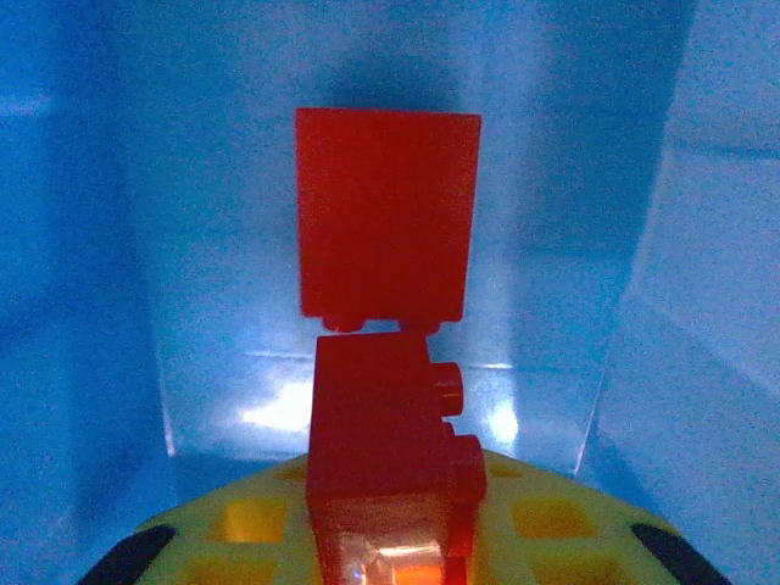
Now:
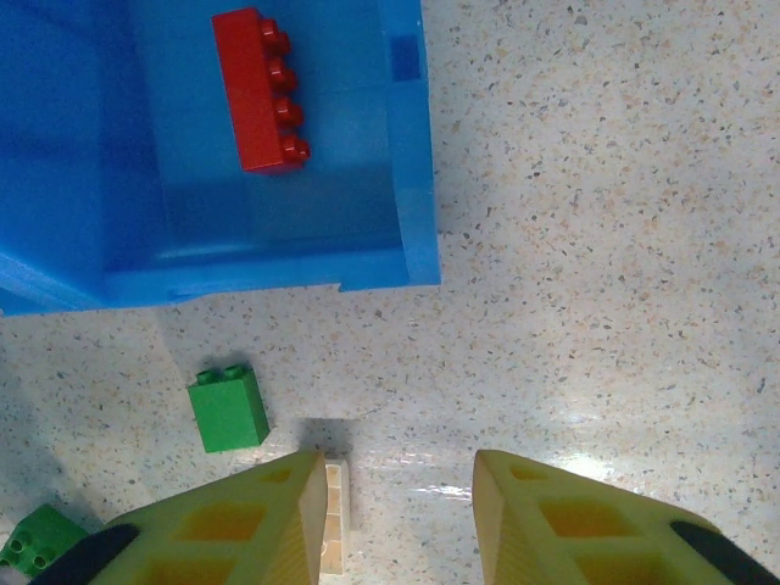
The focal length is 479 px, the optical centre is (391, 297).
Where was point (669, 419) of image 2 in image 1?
out of view
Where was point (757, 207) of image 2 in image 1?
out of view
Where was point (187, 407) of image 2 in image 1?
out of view
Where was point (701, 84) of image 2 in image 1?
out of view
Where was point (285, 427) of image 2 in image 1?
out of view
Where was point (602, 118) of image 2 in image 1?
out of view
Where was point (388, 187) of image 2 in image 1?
hidden
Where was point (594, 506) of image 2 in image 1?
on the gripper
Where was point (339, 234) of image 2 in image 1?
hidden
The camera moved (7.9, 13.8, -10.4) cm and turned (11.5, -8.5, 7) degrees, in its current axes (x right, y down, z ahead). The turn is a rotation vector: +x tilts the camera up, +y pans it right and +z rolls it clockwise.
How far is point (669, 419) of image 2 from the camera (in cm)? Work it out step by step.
Same point in image 1: out of view, so can't triangulate
Estimated depth ≈ 23.9 cm
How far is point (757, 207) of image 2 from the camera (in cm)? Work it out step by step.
Same point in image 1: out of view, so can't triangulate
Estimated depth ≈ 21.8 cm
